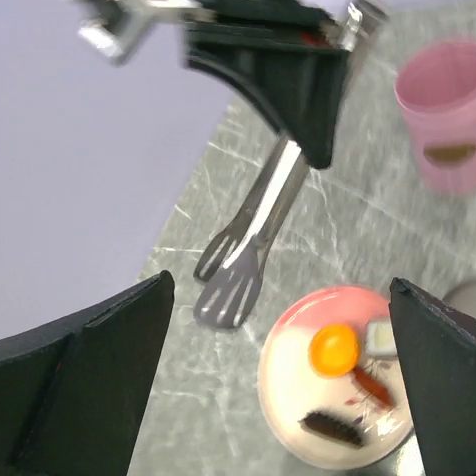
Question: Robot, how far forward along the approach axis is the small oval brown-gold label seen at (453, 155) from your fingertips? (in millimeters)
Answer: About 276 millimeters.

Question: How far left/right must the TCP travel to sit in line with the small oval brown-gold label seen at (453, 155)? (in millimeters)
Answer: 182 millimeters right.

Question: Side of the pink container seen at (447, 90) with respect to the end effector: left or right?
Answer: Right.

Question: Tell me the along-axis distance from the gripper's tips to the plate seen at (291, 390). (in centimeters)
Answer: About 8.2 centimeters.

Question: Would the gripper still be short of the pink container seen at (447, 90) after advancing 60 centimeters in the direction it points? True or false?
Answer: False.

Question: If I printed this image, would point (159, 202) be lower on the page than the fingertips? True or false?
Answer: False.

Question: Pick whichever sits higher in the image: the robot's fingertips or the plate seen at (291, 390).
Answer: The robot's fingertips.

